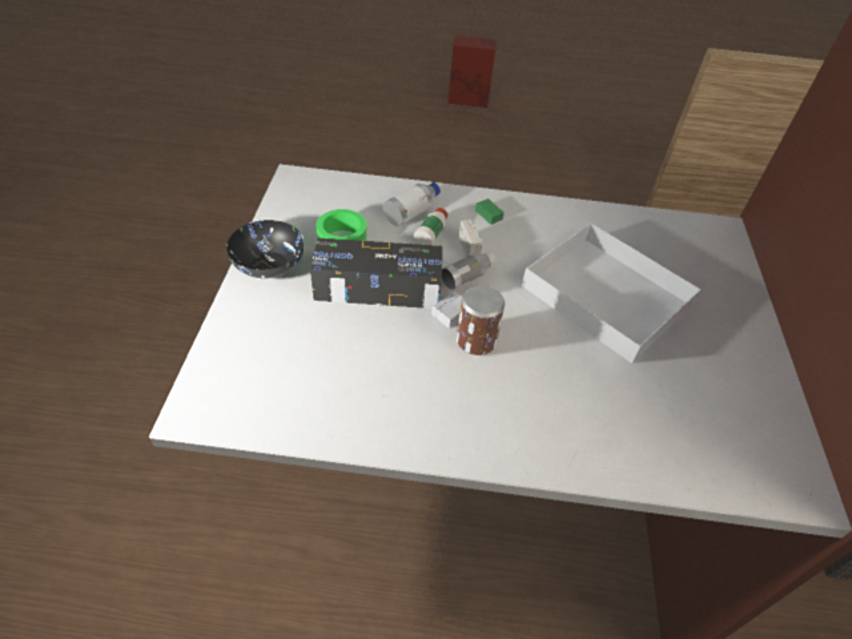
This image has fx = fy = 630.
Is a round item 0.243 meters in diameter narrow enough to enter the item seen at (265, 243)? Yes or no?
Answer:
No
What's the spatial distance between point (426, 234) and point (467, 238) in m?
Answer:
0.085
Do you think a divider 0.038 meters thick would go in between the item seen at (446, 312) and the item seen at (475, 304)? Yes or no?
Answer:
No
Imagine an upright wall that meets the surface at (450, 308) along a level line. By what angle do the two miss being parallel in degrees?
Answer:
89
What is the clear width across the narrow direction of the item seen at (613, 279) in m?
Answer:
0.210
